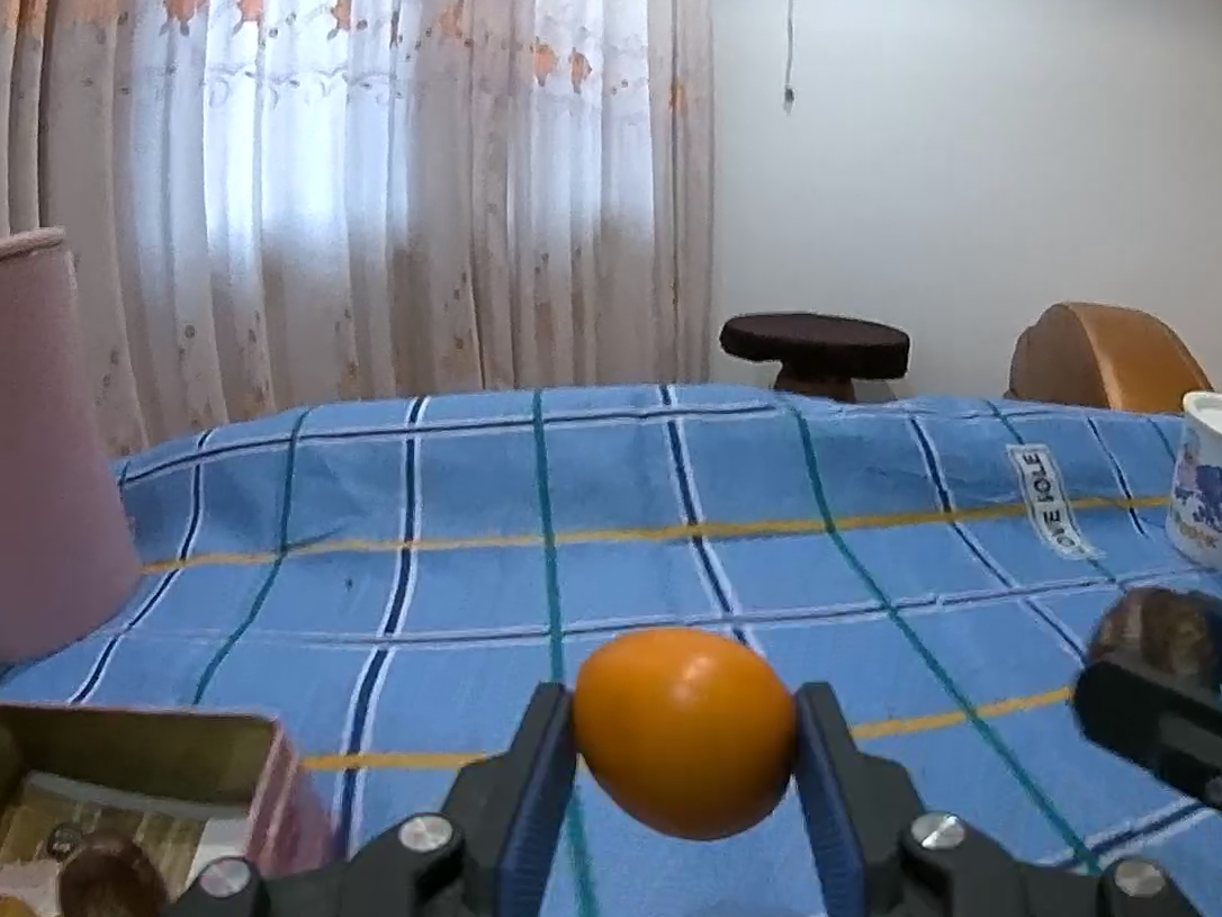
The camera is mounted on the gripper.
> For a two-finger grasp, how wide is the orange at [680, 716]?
0.035 m
